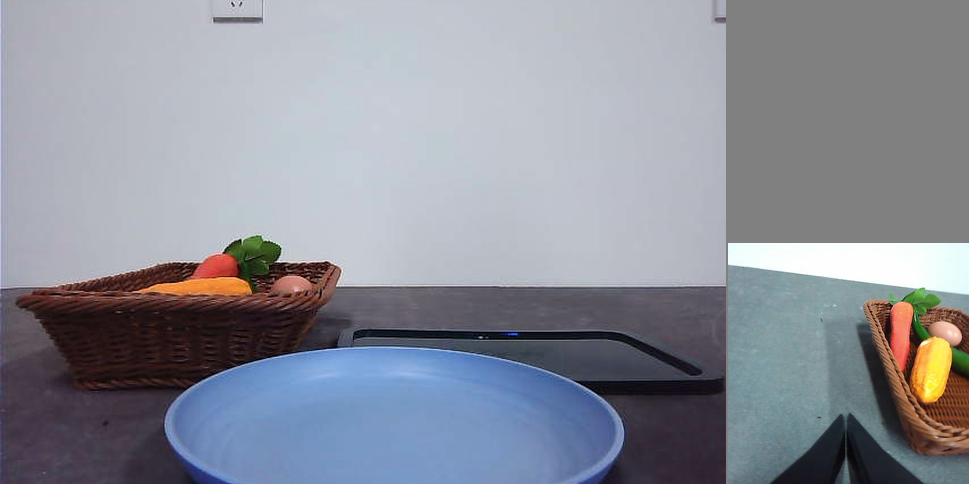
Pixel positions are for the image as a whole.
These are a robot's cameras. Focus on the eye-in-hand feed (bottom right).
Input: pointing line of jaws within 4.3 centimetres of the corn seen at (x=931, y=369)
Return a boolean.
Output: False
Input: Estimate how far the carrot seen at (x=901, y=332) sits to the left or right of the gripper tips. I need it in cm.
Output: 8.3 centimetres to the right
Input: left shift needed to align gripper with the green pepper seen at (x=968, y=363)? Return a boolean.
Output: False
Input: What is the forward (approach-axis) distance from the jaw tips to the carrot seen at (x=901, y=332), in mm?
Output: 255 millimetres
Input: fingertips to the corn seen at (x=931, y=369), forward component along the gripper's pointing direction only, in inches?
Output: 6.2 inches
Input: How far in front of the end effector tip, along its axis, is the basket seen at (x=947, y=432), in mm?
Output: 61 millimetres
